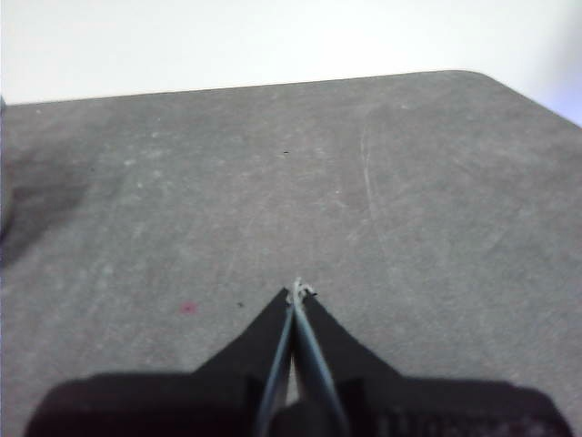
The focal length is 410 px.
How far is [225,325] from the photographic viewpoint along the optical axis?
0.909ft

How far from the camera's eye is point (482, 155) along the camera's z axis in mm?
465

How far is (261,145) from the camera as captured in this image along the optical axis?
0.518 m

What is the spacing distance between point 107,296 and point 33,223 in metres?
0.150

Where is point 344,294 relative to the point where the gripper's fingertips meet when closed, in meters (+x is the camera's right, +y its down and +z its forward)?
(0.033, 0.030, 0.162)

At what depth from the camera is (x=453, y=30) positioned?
696 millimetres

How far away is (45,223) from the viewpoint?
0.390m

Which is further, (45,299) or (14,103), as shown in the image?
(14,103)

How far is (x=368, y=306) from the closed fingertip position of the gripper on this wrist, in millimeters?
163

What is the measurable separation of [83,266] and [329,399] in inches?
12.33

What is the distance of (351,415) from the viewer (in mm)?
64

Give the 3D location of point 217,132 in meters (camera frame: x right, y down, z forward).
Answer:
(-0.109, -0.115, 0.557)

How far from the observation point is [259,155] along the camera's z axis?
1.618 ft

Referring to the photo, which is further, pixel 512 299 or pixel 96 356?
pixel 512 299

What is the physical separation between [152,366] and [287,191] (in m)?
0.219

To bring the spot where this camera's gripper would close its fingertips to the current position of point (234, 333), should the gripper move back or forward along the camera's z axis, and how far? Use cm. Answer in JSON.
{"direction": "forward", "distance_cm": 13.7}

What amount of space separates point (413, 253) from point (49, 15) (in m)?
0.643

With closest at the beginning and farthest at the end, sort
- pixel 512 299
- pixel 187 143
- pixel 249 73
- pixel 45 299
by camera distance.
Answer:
1. pixel 512 299
2. pixel 45 299
3. pixel 187 143
4. pixel 249 73

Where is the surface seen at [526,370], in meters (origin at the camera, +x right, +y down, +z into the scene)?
(0.132, 0.089, 0.239)

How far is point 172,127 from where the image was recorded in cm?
58.1

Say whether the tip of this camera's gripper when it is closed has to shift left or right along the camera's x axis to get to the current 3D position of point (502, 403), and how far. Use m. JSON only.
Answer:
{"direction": "right", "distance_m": 0.027}

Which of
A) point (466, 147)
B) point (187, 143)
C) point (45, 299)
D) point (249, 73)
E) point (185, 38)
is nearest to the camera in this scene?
point (45, 299)

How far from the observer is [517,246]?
33.0 cm

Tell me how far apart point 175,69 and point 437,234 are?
0.535 m

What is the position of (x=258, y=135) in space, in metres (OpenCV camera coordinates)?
(-0.053, -0.109, 0.545)

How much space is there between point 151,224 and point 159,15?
0.414m
